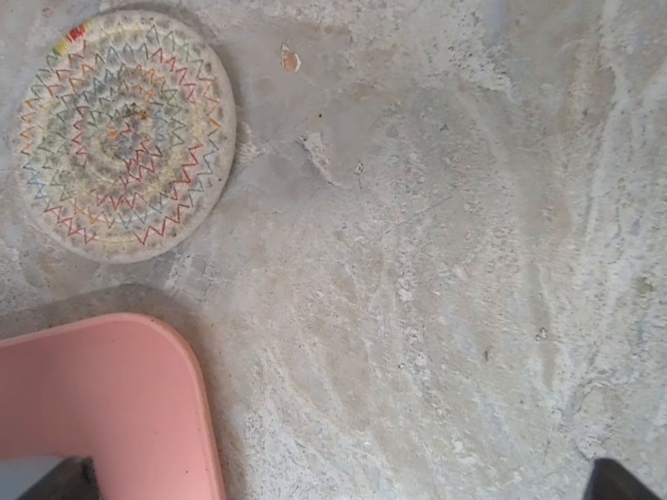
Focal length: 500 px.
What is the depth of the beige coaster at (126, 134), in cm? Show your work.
True size ≈ 10.7 cm
Edges: (75, 252), (177, 19)
Apparent size = √((177 − 75)² + (252 − 19)²) = 254 px
Depth = focal length × true size / apparent size = 500 × 10.7 / 254 = 21.1 cm
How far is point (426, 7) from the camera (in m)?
0.213
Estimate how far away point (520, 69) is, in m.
0.205
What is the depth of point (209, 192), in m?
0.216
